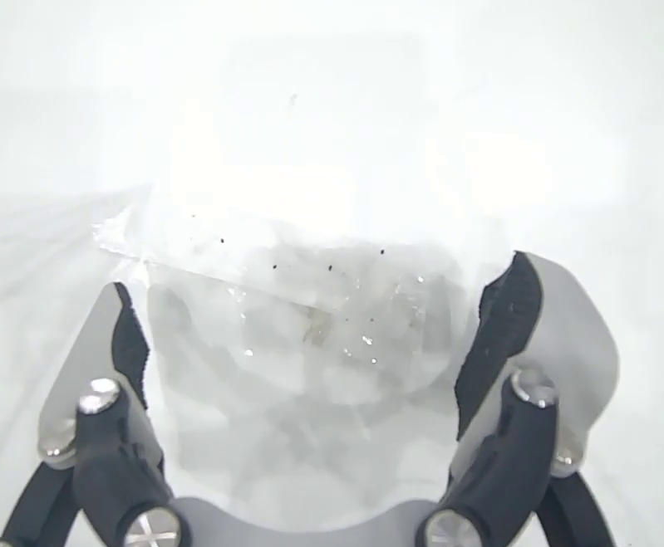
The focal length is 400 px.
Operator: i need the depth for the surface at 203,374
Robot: Looking through the camera, the surface at 203,374 is about 136 millimeters away.
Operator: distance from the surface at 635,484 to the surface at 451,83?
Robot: The vector from the surface at 635,484 to the surface at 451,83 has a length of 151 millimeters.
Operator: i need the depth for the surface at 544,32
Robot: The camera sees the surface at 544,32 at a depth of 124 millimeters.
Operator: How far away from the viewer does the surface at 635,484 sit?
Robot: The range from the camera to the surface at 635,484 is 134 millimeters.
